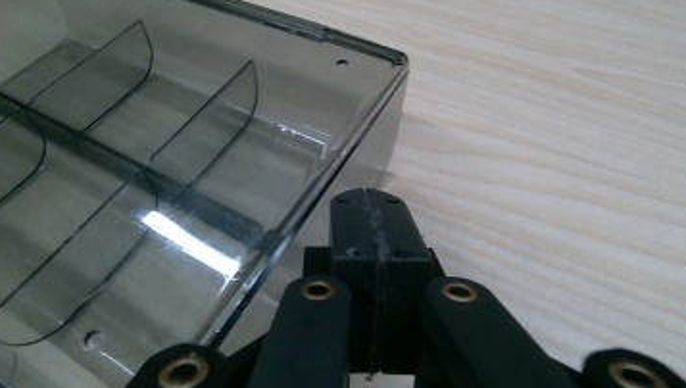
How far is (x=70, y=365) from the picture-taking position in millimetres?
110

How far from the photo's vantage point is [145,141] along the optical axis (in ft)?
0.557

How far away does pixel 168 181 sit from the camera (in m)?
0.158

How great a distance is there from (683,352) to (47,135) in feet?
0.769

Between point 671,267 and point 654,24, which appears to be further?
point 654,24

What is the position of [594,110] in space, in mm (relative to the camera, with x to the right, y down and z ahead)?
(106, -35, 181)

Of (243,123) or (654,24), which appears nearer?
(243,123)

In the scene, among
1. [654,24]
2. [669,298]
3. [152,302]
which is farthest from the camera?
[654,24]

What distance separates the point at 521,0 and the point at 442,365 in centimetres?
22.6

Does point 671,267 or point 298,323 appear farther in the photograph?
point 671,267

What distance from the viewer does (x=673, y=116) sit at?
0.179 m

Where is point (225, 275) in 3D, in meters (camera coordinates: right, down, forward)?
(-0.034, 0.024, 0.120)

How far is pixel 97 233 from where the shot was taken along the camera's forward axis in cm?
14.2

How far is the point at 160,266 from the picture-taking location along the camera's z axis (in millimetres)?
128

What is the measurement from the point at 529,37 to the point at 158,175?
0.610 ft

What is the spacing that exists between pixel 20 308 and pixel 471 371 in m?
0.142

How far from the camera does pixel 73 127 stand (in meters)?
0.170

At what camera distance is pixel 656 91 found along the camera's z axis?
0.615 feet

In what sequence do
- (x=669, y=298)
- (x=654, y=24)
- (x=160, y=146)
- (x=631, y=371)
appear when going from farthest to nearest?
1. (x=654, y=24)
2. (x=160, y=146)
3. (x=669, y=298)
4. (x=631, y=371)

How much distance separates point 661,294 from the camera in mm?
134

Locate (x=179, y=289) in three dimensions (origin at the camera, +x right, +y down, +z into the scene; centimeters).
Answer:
(-4.6, 2.7, 11.5)

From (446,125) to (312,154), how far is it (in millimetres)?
57

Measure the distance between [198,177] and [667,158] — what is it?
0.593ft
